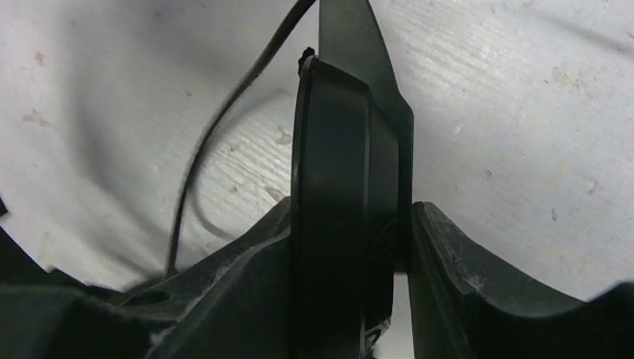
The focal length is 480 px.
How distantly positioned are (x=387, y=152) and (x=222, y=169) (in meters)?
0.10

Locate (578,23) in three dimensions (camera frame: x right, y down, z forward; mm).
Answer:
(94, -56, 160)

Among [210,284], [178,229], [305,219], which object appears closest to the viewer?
[210,284]

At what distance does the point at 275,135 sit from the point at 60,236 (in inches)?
4.41

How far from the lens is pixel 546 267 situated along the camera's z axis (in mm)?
175

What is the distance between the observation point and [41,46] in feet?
0.71

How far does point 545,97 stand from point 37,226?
225 mm

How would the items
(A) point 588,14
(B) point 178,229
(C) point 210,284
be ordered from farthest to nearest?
(B) point 178,229, (A) point 588,14, (C) point 210,284

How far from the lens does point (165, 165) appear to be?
21.0 centimetres

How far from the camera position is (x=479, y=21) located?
0.17m

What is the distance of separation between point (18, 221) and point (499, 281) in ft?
0.74

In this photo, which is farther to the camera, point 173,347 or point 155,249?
point 155,249

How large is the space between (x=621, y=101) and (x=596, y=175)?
28mm

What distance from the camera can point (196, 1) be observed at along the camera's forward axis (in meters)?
0.20

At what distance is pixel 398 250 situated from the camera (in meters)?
0.13

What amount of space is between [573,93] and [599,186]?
0.116 ft

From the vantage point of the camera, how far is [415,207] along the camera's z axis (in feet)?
0.44

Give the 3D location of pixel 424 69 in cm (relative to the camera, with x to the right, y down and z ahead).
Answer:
(4.1, -4.2, 17.6)

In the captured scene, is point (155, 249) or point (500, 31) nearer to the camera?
point (500, 31)

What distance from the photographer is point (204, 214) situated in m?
0.21

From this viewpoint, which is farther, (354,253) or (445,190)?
(445,190)

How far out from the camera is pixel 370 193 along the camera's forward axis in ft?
0.38

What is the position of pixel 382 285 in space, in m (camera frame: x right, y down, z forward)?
(0.017, 0.028, 0.126)
